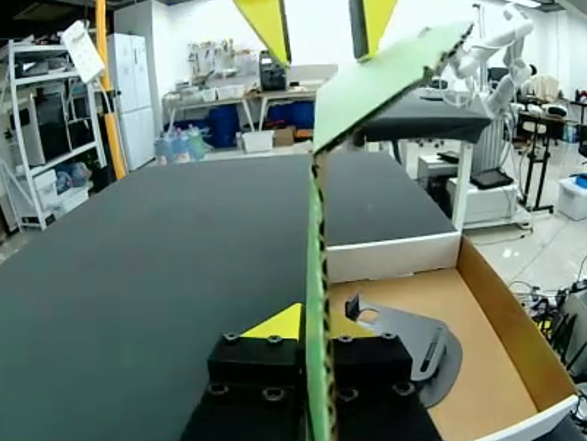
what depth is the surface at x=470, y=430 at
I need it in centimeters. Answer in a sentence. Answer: I'd say 13.0 cm.
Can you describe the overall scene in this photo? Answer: A gripper with yellow and black parts is above a large dark tabletop in a bright workshop or lab. A thin green sheet with a corrugated edge stands up in front of the camera, beside an open box with a grey plate-like part in it. Shelves, workbenches, water bottles and a white robot arm are visible in the background.
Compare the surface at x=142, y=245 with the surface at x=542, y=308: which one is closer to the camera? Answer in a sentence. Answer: The nearer one is the surface at x=142, y=245.
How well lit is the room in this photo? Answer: The room is brightly lit, with the white walls in the background looking almost washed out.
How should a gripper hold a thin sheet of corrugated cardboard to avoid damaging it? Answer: Gently, without crushing it.
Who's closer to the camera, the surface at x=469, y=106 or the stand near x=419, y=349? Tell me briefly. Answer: The stand near x=419, y=349, I think.
